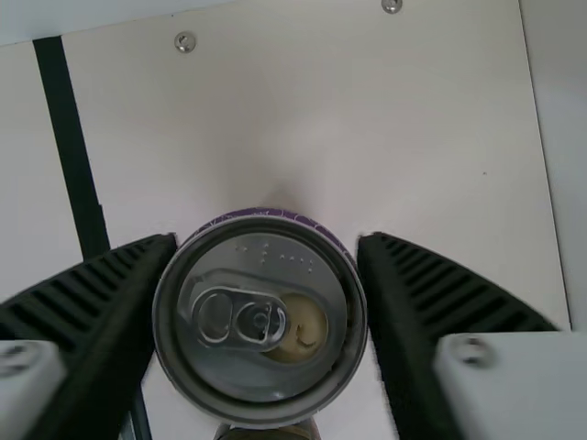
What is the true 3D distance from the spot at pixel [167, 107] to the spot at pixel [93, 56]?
Around 59 mm

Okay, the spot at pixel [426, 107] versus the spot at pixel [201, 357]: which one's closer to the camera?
The spot at pixel [201, 357]

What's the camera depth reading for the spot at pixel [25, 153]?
Around 236 mm

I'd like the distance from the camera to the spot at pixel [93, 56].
Around 233 mm

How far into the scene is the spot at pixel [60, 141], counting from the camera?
Around 236 mm

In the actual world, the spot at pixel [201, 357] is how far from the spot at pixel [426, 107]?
Around 215 mm

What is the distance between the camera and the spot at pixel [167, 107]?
Around 236 mm

